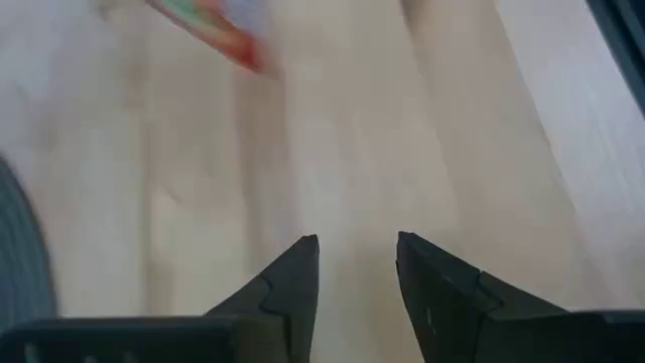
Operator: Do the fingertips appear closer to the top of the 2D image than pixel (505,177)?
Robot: No.
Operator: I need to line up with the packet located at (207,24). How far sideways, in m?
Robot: 0.075m left.
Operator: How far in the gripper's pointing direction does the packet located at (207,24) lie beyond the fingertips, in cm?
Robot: Approx. 10.0cm.
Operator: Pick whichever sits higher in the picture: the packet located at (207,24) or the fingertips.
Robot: The packet located at (207,24).
